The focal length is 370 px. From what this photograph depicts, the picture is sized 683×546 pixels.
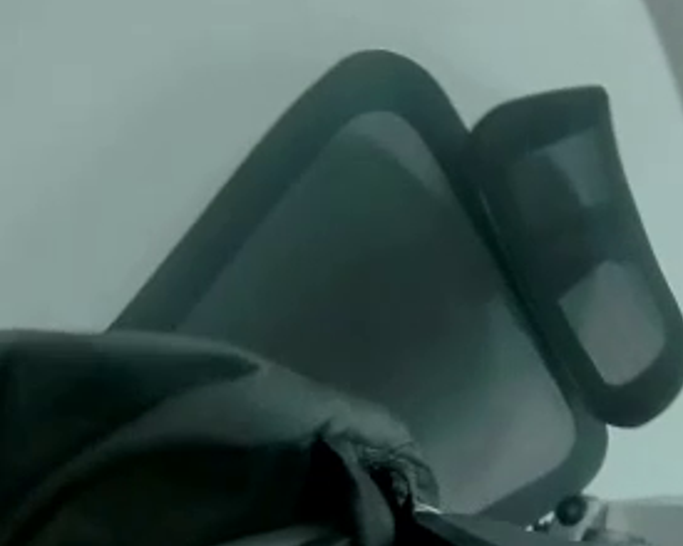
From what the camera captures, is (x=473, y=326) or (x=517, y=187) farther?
(x=473, y=326)

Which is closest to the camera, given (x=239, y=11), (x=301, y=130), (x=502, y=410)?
(x=301, y=130)

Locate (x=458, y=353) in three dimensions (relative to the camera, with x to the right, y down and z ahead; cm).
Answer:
(11.5, 7.8, 35.2)

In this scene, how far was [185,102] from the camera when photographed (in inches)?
12.77

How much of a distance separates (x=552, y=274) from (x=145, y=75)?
0.424 metres

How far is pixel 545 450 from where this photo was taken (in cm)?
39.0

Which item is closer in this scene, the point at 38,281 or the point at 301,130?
the point at 301,130

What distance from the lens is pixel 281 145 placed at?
27.9 cm

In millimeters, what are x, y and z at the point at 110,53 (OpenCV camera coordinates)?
(-208, -204, 301)

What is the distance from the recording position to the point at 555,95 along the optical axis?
259 millimetres

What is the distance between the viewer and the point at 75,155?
1.035ft

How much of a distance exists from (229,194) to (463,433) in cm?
32.6

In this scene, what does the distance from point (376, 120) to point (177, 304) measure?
0.723ft

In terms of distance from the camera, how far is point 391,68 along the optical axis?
28.7cm

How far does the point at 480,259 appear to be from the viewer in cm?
34.1

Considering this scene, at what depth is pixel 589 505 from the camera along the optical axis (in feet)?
0.499

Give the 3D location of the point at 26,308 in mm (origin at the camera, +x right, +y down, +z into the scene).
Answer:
(-292, 22, 295)

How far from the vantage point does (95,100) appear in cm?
30.6

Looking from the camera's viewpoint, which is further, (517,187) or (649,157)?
(649,157)

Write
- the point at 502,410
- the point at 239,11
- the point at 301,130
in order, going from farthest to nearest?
the point at 502,410, the point at 239,11, the point at 301,130

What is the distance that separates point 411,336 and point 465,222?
0.385 ft

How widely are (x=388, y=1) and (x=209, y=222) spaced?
0.274 meters

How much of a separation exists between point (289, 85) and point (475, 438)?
405 millimetres
